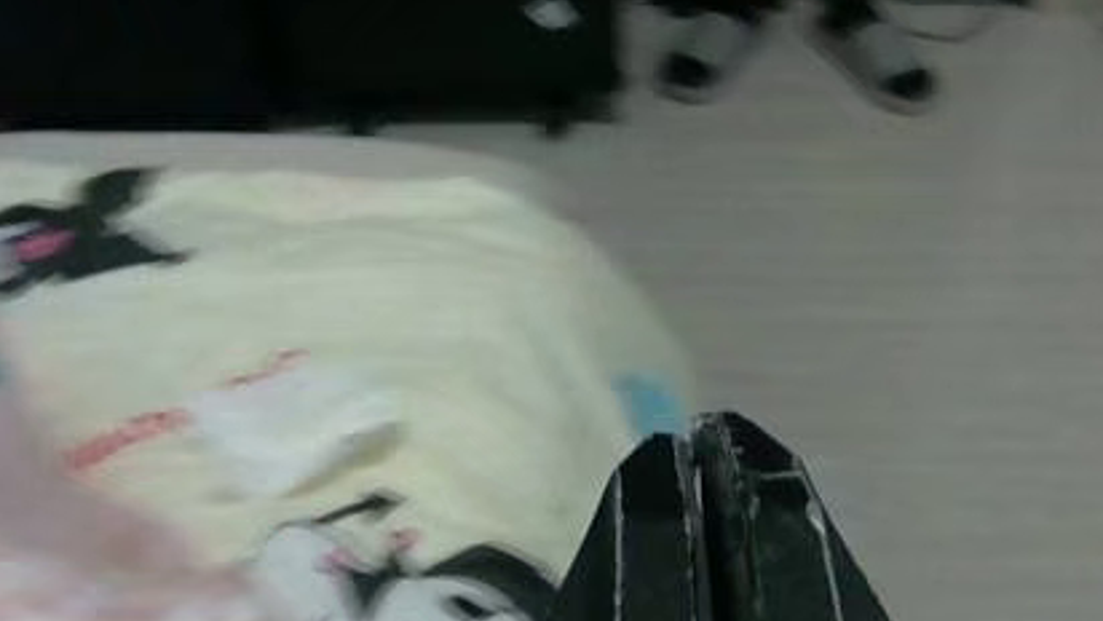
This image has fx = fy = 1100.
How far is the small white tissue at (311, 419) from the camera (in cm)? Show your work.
Real span ≈ 9.3 cm
Edges: (212, 453), (395, 392)
Apparent span = √((395 - 212)² + (453 - 392)²) = 193 px
Distance from the camera = focal length × real span / apparent span = 1100 × 9.3 / 193 = 53.0 cm
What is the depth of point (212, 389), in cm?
56.8
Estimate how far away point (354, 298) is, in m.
0.628
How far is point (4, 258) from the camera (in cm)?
66.7
